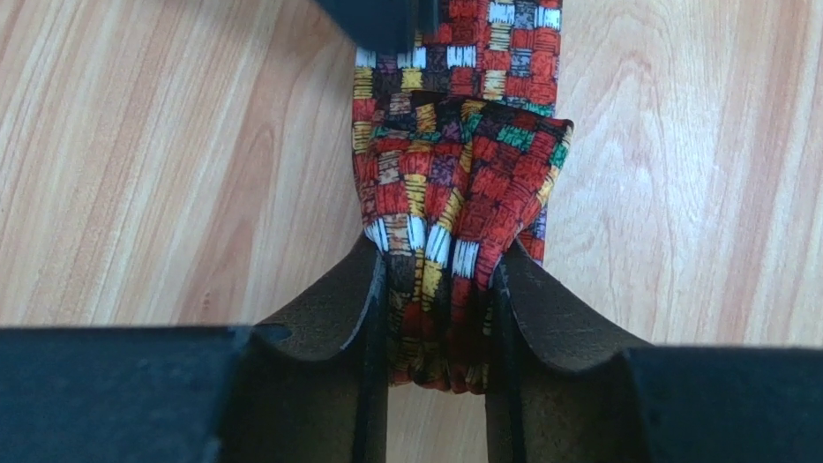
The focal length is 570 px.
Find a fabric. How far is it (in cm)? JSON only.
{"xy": [460, 139], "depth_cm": 12.2}
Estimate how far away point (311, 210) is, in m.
0.162
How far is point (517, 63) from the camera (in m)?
0.140
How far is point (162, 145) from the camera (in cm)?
16.8
